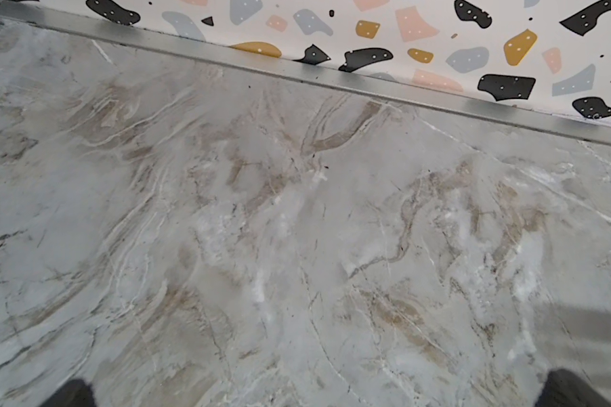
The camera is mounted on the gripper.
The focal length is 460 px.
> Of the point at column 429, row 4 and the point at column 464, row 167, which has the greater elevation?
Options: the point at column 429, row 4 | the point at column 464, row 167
the point at column 429, row 4
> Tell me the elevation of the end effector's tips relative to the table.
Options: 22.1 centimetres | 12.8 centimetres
22.1 centimetres
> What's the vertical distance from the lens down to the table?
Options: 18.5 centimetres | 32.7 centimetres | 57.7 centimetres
32.7 centimetres
